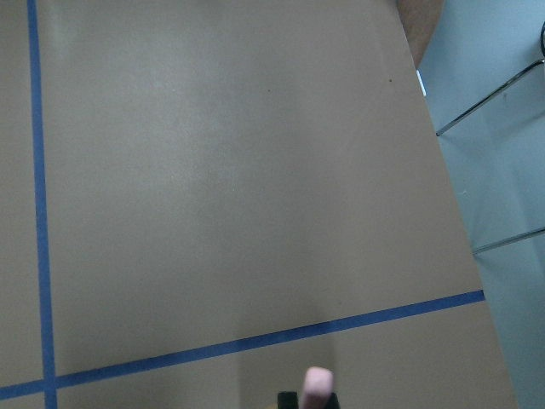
the spot at pixel (272, 14) depth from viewpoint: 43 cm.
the spot at pixel (357, 241) distance from viewpoint: 38 cm.
estimated 3D distance, the spot at pixel (374, 39) to the spot at pixel (272, 14): 12 cm.
farther target (the spot at pixel (357, 393), the spot at pixel (104, 48)): The spot at pixel (104, 48).
the spot at pixel (374, 39) camera depth: 44 cm.
range to the spot at pixel (16, 141): 38 cm.
the spot at pixel (272, 271) depth value: 37 cm.
